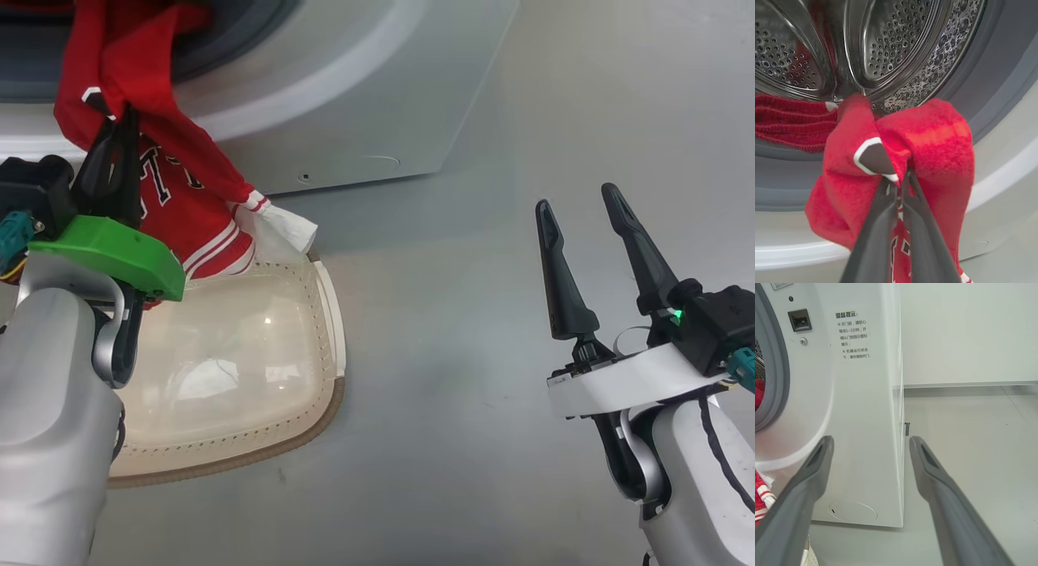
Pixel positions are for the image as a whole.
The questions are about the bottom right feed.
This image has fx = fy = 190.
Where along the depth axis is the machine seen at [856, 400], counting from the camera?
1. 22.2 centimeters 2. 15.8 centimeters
1.
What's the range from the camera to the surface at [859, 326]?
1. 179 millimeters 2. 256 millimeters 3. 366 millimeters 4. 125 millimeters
1.
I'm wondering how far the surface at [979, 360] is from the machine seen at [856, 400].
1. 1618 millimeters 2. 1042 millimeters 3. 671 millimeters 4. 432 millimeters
3.
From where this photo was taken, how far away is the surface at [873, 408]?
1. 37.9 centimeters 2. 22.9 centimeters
2.
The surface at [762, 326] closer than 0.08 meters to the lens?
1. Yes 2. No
2.
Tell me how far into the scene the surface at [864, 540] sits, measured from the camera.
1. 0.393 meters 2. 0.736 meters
1.
